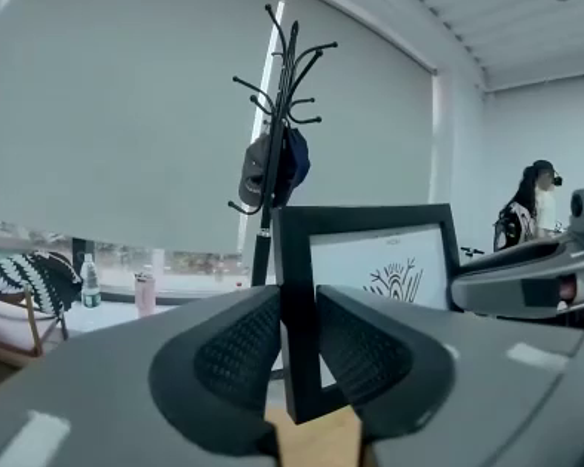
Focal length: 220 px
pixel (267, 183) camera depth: 2 feet
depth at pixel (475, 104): 6 feet
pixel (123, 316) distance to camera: 3 feet
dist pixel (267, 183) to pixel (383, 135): 4 feet
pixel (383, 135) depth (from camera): 5 feet
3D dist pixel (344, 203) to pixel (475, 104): 7 feet
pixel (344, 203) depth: 5 feet
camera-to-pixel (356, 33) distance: 4 feet
